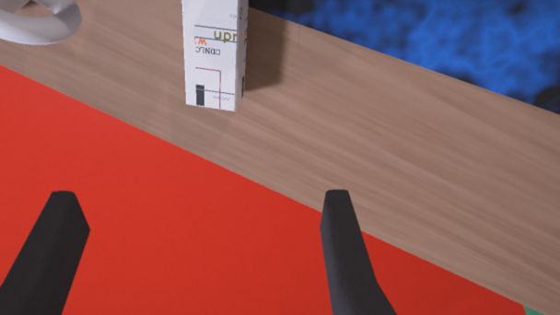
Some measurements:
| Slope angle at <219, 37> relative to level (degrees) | 0 |
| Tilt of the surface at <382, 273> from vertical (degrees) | 90 |
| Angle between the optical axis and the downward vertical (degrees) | 36 |
